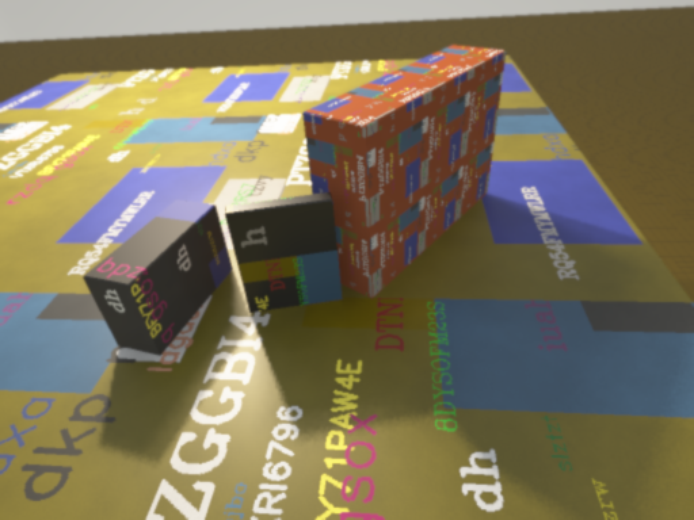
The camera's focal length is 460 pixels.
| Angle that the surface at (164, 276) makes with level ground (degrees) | 90 |
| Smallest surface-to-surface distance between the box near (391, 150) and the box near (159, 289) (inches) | 2.5 |
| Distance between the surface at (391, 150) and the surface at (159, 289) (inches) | 5.6 |
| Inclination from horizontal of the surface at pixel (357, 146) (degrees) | 90 |
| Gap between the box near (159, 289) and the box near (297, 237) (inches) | 1.1 |
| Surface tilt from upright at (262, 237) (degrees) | 0 |
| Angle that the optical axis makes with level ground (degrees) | 37 |
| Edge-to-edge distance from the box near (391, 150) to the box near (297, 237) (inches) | 0.2 |
